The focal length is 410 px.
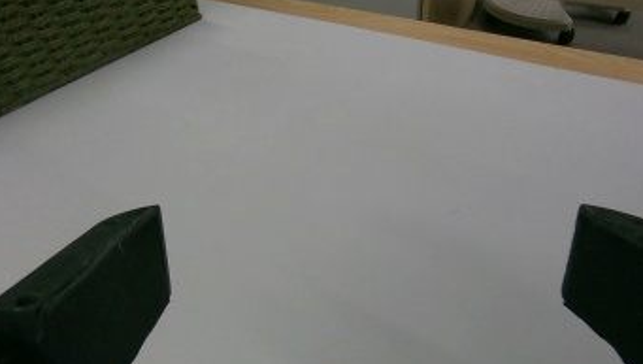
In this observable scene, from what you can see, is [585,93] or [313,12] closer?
[585,93]

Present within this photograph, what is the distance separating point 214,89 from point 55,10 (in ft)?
0.567

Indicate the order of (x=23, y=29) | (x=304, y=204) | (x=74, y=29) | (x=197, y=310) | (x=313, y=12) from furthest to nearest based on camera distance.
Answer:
(x=313, y=12)
(x=74, y=29)
(x=23, y=29)
(x=304, y=204)
(x=197, y=310)

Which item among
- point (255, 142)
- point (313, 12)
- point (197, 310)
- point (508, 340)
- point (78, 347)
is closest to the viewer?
point (78, 347)

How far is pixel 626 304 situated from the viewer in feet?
0.244

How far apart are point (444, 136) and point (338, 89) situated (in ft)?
0.376

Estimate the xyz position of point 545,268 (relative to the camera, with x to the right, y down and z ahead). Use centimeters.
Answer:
(12.4, 4.8, 22.3)

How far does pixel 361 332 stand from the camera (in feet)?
0.673

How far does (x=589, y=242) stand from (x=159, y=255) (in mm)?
90

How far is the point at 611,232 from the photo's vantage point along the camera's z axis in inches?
3.02

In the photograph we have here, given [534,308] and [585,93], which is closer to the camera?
[534,308]

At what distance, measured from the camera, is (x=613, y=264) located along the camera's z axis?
0.250ft

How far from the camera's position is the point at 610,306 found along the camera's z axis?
0.078m

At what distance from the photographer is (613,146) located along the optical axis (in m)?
0.293

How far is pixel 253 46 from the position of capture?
468mm

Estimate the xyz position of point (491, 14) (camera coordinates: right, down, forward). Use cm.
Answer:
(77.4, -76.5, 186.6)

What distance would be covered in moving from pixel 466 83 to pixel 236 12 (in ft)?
1.096

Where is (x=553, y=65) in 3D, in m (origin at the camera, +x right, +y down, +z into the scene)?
(0.236, -0.119, 0.414)

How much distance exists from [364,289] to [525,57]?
34.2cm

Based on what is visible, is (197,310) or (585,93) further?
(585,93)

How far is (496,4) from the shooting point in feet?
5.612

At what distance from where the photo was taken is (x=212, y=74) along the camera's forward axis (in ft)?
1.394

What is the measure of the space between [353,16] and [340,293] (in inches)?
17.34
